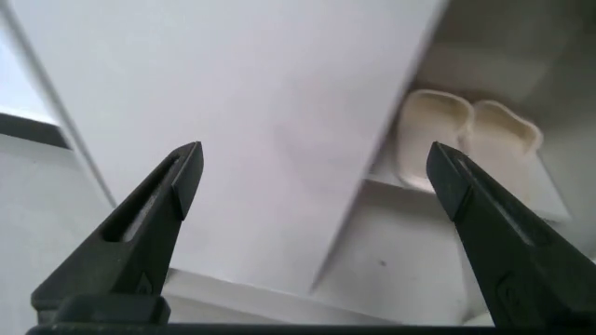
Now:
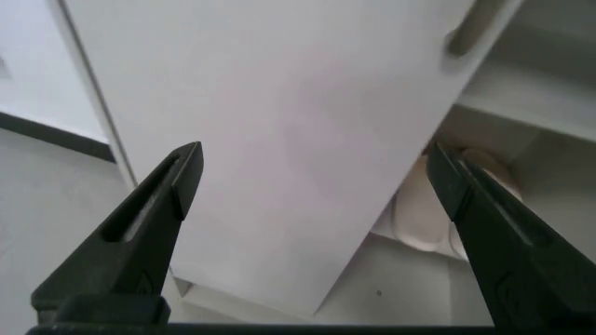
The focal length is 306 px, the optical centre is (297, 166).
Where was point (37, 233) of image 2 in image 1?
out of view
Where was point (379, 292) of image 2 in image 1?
[381, 262]
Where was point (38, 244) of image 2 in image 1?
out of view
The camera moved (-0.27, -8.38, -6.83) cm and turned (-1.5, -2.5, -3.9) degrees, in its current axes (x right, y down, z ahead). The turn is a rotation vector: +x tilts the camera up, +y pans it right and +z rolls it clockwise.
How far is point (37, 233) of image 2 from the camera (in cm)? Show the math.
Same point in image 1: out of view, so can't triangulate
Depth ~ 78.3 cm
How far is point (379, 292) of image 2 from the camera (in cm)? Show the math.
Same point in image 1: (381, 262)
Lens distortion: small
Corrected for the turn = (381, 262) rotated by (1.5, 2.5, 3.9) degrees = (388, 260)
Shift in y = 260 - 292 = -32 px
Pixels from centre = 260 - 166 = 94 px
Depth = (focal length * move down - pixels from centre * move ahead) / shift = (306 * (-8.38) - 94 * (-6.83)) / (-32) = (-2564.28 - (-642.02)) / (-32) = -1922.26 / (-32) = 60.1 cm
